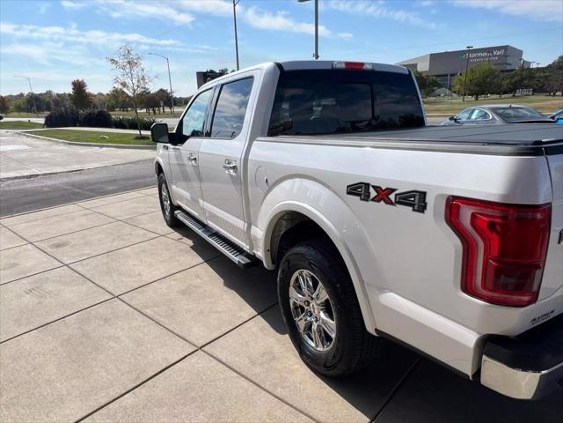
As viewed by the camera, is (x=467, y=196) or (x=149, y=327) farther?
(x=149, y=327)

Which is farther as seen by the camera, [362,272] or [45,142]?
[45,142]

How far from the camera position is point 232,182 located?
329 cm

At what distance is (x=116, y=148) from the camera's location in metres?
18.9

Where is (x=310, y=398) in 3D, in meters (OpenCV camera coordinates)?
(0.18, 1.16, 2.43)

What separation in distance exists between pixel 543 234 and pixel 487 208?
0.23 meters

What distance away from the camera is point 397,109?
3.59 meters

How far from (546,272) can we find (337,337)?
115cm

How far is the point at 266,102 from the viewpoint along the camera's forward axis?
3.01 meters

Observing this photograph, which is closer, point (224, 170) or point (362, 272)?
point (362, 272)

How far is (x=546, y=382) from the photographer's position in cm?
150

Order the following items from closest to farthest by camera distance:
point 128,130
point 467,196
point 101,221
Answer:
point 467,196 < point 101,221 < point 128,130

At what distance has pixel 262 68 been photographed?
310 centimetres

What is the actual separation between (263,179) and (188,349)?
1.41 m

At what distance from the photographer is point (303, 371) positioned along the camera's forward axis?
8.84ft

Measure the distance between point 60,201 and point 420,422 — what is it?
8327 mm

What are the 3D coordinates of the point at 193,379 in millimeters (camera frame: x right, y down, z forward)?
(-600, 1137, 2660)

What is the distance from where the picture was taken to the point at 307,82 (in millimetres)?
3125

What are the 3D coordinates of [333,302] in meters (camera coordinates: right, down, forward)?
(0.30, 0.52, 2.25)

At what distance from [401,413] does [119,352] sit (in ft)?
6.77

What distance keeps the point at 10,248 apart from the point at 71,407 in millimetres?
3904

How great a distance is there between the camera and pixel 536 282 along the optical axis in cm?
151

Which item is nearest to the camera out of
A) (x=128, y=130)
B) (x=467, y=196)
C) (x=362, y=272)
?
(x=467, y=196)
